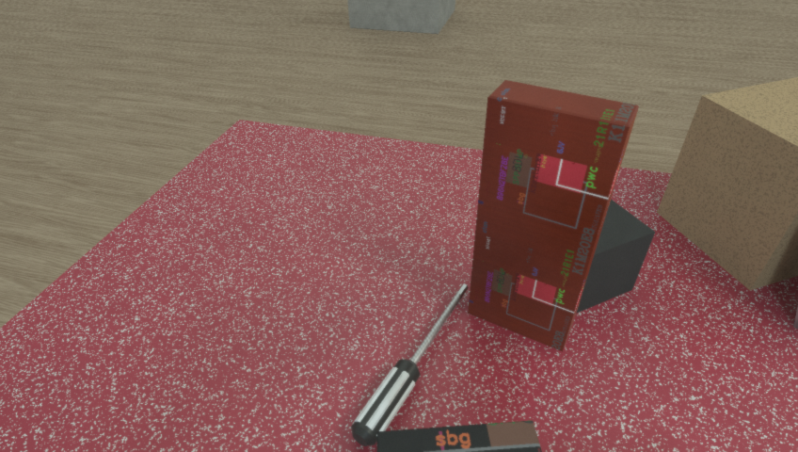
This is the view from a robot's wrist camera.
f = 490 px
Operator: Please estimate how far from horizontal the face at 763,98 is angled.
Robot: 0°
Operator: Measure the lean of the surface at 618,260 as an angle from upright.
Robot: 0°
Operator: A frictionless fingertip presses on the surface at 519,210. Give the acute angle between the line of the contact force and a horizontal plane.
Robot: 0°
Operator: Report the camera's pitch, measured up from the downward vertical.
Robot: 51°
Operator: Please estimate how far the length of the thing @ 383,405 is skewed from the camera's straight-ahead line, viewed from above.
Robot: 33°
